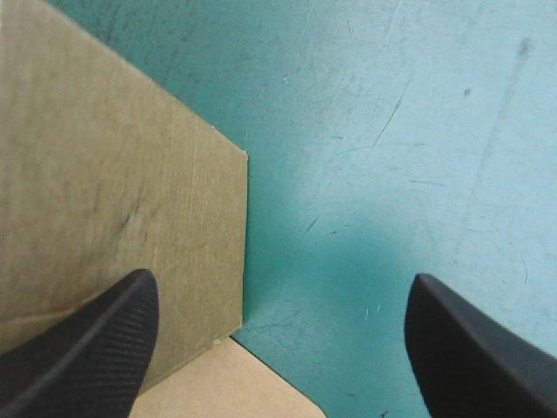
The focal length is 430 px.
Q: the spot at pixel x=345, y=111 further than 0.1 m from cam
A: Yes
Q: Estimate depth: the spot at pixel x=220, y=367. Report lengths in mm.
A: I'd estimate 251 mm.
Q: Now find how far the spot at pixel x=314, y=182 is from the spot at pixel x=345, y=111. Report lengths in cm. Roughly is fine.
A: roughly 5 cm
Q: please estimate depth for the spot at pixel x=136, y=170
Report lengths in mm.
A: The camera is 135 mm from the spot at pixel x=136, y=170.
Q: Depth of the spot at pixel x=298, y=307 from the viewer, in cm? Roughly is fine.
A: Roughly 25 cm from the viewpoint.
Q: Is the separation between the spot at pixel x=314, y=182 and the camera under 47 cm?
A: Yes
